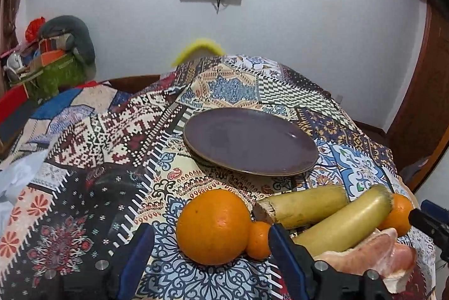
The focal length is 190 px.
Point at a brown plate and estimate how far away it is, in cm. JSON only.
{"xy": [248, 140], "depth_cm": 27.7}
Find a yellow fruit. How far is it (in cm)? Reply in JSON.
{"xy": [213, 225], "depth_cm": 13.2}
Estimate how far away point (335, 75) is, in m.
1.259
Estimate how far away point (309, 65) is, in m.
1.239
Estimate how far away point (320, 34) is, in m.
1.014
